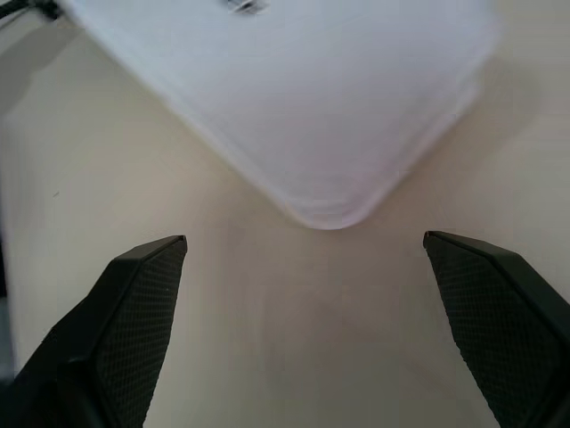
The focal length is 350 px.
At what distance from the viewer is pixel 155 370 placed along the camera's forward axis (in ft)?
0.253

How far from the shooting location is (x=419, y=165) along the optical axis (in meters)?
0.117

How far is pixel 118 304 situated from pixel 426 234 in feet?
0.268

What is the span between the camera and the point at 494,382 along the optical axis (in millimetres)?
69

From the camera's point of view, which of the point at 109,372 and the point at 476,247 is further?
the point at 476,247

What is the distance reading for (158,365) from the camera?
0.263ft

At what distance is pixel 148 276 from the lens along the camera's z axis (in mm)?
74

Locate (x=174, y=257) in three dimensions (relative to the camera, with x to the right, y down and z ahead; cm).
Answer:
(-2.8, 1.1, 9.3)

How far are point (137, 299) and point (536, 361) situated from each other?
72mm

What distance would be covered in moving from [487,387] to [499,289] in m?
0.021

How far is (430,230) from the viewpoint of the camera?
10.1 centimetres

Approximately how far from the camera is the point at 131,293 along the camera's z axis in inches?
2.57

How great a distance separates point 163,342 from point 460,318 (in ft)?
0.229

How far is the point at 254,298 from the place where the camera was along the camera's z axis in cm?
11.8

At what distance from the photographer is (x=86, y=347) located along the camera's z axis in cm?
5.5

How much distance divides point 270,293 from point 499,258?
69 millimetres

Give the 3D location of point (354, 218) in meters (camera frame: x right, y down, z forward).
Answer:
(0.024, 0.001, 0.116)

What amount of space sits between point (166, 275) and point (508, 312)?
7.4cm

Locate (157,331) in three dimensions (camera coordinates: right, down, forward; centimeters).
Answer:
(-2.7, 2.6, 7.8)
